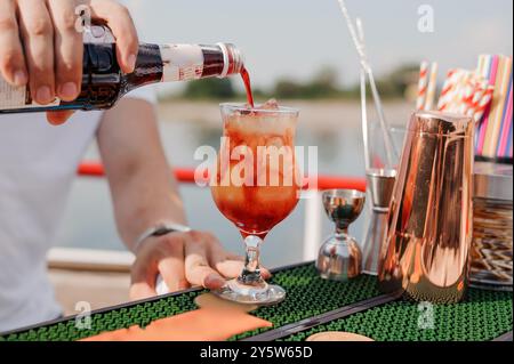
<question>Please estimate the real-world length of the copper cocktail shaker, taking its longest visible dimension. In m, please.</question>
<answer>roughly 0.175 metres</answer>
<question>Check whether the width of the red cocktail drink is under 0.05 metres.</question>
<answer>no</answer>
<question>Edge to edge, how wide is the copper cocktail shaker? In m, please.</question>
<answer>roughly 0.078 metres</answer>
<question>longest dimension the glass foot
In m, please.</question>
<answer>roughly 0.066 metres</answer>
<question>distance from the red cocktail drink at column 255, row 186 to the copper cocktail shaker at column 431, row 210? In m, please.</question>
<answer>roughly 0.169 metres</answer>
